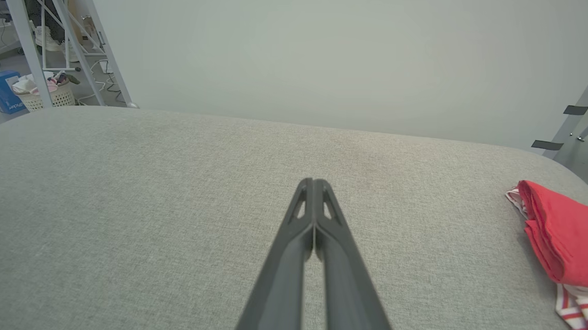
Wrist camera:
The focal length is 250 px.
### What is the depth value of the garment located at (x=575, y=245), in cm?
Estimated at 20.3 centimetres.

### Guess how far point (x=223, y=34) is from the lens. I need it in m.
Depth: 0.606 metres.

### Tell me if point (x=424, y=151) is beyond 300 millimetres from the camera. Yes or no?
Yes

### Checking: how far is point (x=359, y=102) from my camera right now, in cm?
I'd estimate 61.4 centimetres.

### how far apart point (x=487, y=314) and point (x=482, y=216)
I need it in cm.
I get 11.8 centimetres.

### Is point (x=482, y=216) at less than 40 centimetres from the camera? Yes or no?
Yes

